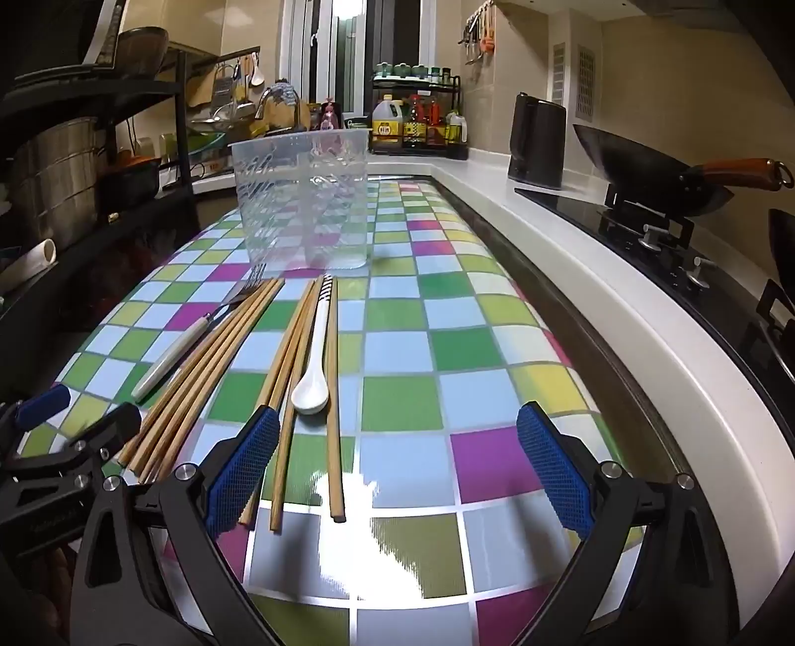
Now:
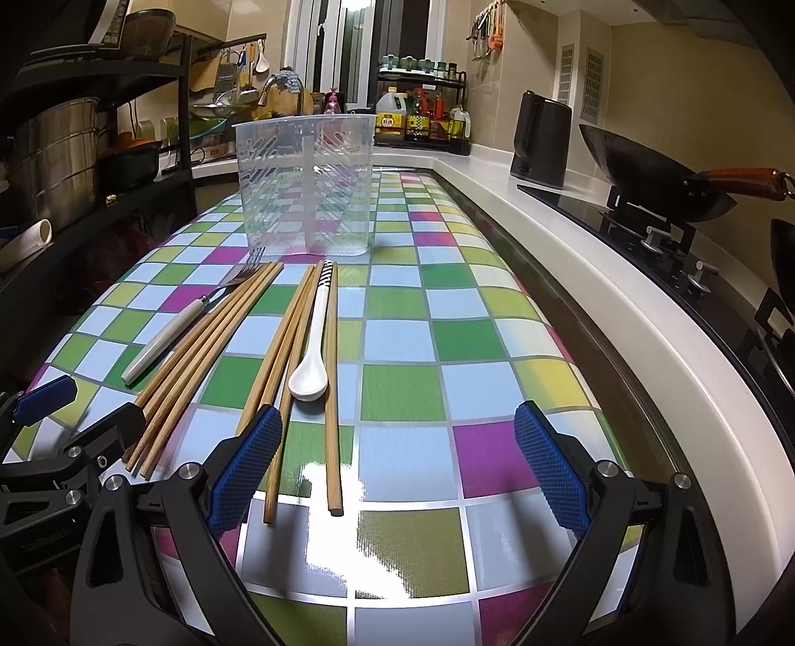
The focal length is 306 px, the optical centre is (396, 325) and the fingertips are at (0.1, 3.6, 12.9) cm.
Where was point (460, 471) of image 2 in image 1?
[458, 478]
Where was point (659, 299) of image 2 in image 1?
[656, 298]
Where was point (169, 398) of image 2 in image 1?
[178, 414]
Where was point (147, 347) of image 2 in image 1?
[155, 365]
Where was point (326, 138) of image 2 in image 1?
[322, 149]
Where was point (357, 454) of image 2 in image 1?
[358, 464]
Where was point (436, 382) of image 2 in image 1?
[434, 392]
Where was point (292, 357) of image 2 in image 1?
[294, 371]
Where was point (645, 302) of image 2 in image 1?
[642, 303]
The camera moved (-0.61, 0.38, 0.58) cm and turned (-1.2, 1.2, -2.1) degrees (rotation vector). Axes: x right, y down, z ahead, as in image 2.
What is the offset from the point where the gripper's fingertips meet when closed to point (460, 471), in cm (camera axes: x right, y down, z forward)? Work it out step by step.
Same point in image 1: (458, 478)
Lens distortion: significant, but it mostly cancels in the depth
With the camera's turn undone = (458, 478) rotated by (1.2, -1.2, 2.1) degrees = (445, 472)
Disparity in x = 445 - 460 = -15 px
Pixels from centre = 445 - 396 = 49 px
Depth = (focal length · move right - pixels from centre · move ahead) / disparity = (306 · (-0.61) - 49 · 0.58) / (-15) = (-186.66 - 28.42) / (-15) = -215.08 / (-15) = 14.3 cm
Right of the camera ≈ 3.3 cm
Down from the camera ≈ 7.6 cm
Offset = (right, down, depth) - fingertips = (3.3, 7.6, 14.3) - (0.1, 3.6, 12.9) = (3.2, 4.0, 1.4) cm
Between the fingers? no
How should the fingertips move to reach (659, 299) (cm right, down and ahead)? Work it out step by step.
Same point in image 1: (656, 298)
Lens distortion: too large to triangulate
Estimated depth ≈ 19.9 cm
Right of the camera ≈ 23.7 cm
Down from the camera ≈ -2.4 cm
Offset = (right, down, depth) - fingertips = (23.7, -2.4, 19.9) - (0.1, 3.6, 12.9) = (23.6, -6.0, 7.0) cm
Between the fingers? no
